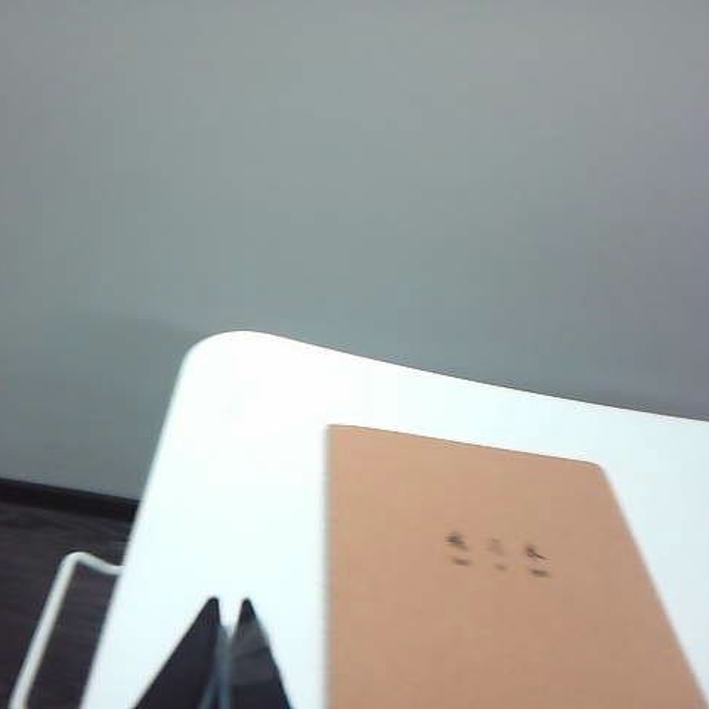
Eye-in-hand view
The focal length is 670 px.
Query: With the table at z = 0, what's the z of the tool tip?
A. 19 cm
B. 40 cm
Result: A
